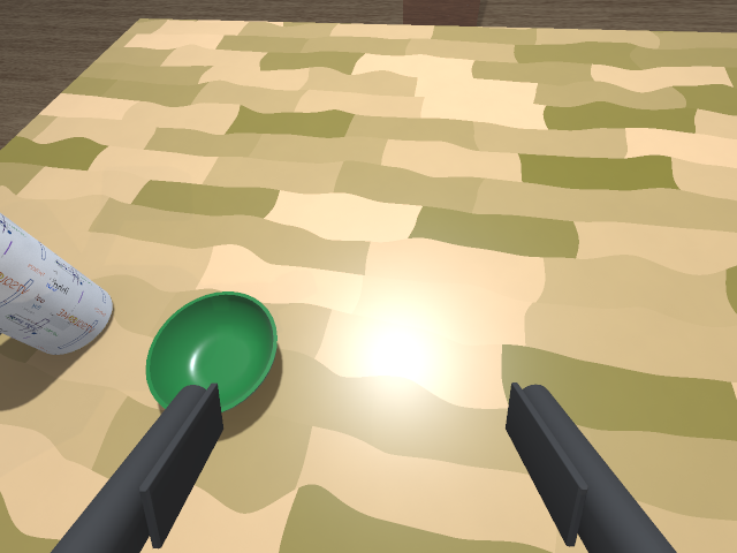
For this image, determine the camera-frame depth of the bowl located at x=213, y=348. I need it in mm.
~306 millimeters
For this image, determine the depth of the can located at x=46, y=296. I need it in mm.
~270 millimeters
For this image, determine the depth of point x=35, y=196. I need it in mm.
~426 millimeters
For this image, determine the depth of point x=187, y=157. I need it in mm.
~444 millimeters
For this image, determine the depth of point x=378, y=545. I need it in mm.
~232 millimeters
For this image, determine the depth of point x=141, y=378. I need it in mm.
~300 millimeters
